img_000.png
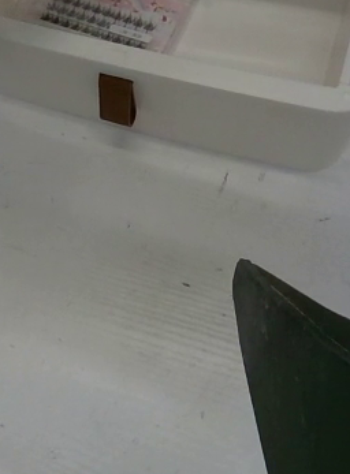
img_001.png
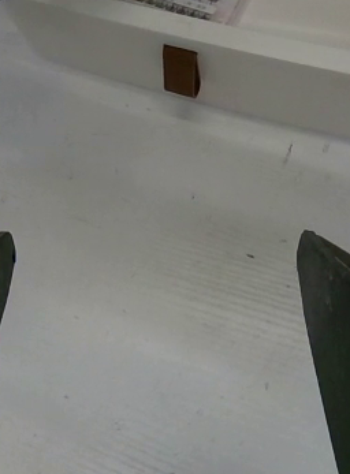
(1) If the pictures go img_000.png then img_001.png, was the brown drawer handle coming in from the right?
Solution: No
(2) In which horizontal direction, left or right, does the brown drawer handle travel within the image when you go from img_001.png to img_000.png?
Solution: Left
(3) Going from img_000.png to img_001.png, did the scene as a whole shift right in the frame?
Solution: Yes
